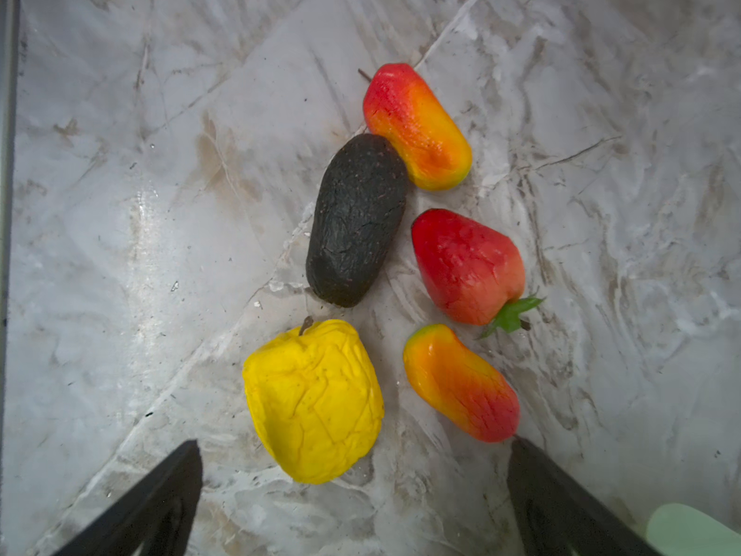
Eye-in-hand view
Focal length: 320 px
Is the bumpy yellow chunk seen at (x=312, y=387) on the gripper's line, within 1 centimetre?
no
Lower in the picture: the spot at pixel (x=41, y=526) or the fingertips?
In the picture, the spot at pixel (x=41, y=526) appears lower than the fingertips.
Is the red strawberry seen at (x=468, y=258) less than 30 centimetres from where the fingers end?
yes
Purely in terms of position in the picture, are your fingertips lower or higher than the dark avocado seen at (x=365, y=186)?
The fingertips are lower in the picture.
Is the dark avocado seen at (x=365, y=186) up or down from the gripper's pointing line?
You'd move up.
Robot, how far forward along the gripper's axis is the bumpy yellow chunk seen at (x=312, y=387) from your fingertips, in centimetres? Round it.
Around 4 centimetres to go.
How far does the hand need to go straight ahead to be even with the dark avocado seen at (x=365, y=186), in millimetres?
101 millimetres or so.
